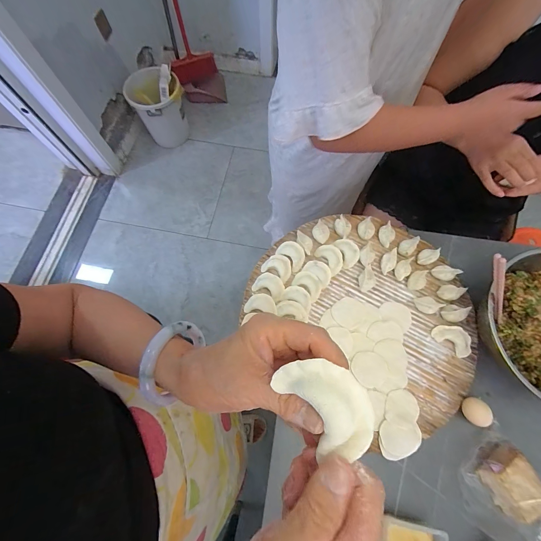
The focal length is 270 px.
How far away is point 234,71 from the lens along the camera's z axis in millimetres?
1663

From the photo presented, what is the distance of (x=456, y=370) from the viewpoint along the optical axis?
48.6cm

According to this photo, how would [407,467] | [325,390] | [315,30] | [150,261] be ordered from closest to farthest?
[325,390] < [315,30] < [407,467] < [150,261]

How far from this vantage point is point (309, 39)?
0.336 meters

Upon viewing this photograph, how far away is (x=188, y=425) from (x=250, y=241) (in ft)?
3.465

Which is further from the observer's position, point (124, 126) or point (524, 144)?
point (124, 126)

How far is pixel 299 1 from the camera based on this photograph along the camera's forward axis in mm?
316

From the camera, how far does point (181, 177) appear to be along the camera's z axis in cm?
145.6

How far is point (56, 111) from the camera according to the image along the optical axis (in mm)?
1071

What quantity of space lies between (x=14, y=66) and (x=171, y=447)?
1.309 m

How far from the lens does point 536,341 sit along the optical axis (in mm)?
467

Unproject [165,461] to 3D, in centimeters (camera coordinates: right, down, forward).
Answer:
(-11.7, 21.3, 30.3)

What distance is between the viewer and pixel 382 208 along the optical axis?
838mm

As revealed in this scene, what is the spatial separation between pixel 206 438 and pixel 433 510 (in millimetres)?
380

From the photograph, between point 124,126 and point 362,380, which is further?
point 124,126

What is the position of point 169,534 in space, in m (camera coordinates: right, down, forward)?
(-0.106, 0.279, 0.287)

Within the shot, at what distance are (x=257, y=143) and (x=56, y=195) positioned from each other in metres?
1.118

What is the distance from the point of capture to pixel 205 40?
5.154 ft

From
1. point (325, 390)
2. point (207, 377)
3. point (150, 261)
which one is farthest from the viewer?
point (150, 261)

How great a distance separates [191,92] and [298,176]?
129.7 centimetres

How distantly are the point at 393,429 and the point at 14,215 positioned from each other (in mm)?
1903

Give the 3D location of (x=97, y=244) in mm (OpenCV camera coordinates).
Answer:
(-864, -128, 1360)

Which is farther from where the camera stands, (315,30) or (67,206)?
(67,206)
